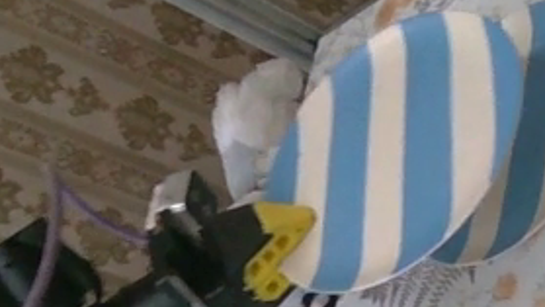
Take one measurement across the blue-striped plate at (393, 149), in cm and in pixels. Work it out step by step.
True size ≈ 20.1 cm
Opposite edges: (283, 269), (505, 30)
Apparent size = √((505 - 283)² + (269 - 30)²) = 326 px
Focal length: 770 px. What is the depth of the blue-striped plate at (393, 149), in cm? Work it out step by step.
Depth = focal length × true size / apparent size = 770 × 20.1 / 326 = 47.5 cm
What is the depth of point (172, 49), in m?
0.916
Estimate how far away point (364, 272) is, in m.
0.472
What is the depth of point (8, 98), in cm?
81.6
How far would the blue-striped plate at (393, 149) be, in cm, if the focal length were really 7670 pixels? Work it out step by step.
Depth = focal length × true size / apparent size = 7670 × 20.1 / 326 = 472.9 cm
